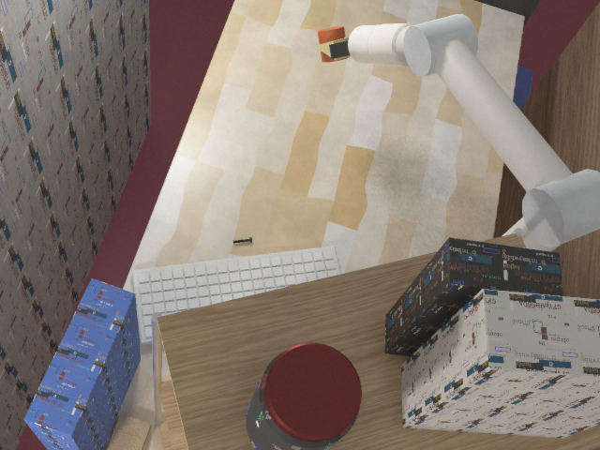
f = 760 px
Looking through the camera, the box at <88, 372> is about 0.90 metres away.
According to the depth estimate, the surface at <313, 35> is 1.58 metres from the camera.
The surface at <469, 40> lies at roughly 1.04 metres from the camera.
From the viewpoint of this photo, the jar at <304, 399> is 0.58 metres away.
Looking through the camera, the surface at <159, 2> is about 2.74 metres away.
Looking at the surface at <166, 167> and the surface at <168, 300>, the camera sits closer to the surface at <168, 300>.
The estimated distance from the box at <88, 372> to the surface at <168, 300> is 0.36 metres.
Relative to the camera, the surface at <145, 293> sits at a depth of 1.26 metres.
